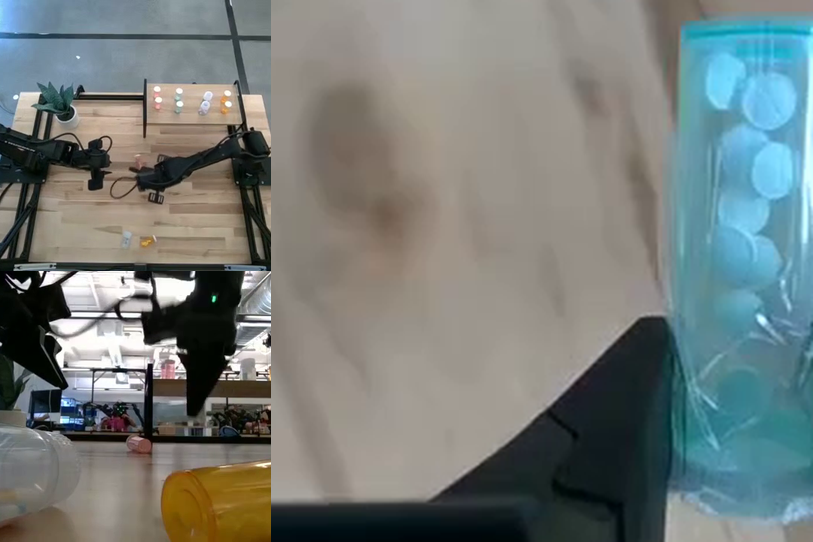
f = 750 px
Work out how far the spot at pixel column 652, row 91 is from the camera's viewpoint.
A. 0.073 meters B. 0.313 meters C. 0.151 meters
C
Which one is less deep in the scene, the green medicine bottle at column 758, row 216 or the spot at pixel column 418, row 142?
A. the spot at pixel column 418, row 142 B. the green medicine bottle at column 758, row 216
B
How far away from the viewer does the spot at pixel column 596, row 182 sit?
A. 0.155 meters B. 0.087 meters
A
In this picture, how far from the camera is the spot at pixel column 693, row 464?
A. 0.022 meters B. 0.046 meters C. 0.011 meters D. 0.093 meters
D
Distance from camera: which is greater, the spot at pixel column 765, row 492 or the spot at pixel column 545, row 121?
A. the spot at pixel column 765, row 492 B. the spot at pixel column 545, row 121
B
